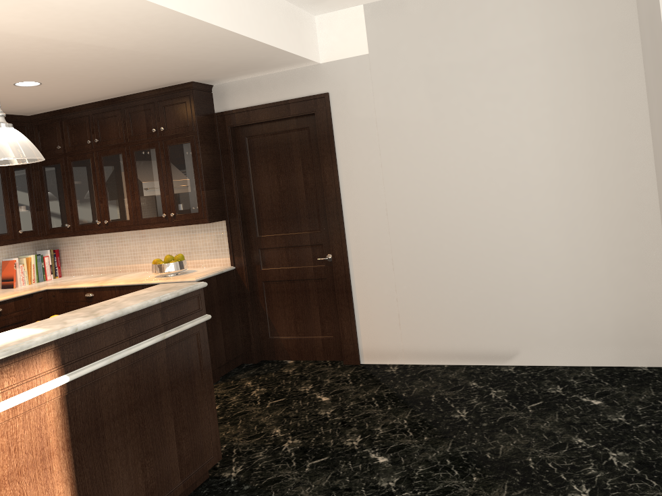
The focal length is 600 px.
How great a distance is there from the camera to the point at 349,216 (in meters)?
5.05

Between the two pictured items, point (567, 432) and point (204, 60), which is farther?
point (204, 60)

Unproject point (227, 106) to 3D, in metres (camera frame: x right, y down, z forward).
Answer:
(-0.95, -1.29, 5.35)

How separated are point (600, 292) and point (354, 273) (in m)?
1.90

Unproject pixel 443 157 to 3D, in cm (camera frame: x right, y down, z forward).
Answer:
(89, -72, 468)

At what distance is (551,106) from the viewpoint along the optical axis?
4.32 m

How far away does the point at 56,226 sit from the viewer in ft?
19.5

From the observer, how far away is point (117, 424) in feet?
9.01

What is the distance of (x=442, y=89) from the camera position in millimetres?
4602

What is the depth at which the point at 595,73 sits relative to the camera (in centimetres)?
418

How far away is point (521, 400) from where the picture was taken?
4024 millimetres

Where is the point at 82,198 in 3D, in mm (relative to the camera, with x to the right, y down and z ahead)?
(-2413, -482, 5758)

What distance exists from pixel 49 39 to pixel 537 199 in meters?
3.48

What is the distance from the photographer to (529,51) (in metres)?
4.32

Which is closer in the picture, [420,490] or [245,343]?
[420,490]

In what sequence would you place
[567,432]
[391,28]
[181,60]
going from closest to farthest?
1. [567,432]
2. [181,60]
3. [391,28]

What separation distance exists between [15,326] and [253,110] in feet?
9.35

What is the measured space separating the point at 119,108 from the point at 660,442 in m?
4.89

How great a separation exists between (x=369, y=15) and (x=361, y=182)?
138cm

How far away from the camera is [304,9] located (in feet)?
15.4

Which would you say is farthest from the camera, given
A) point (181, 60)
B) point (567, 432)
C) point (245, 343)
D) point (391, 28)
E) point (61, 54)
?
point (245, 343)

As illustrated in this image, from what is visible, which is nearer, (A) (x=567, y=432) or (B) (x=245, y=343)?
(A) (x=567, y=432)

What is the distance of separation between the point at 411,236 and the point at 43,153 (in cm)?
377
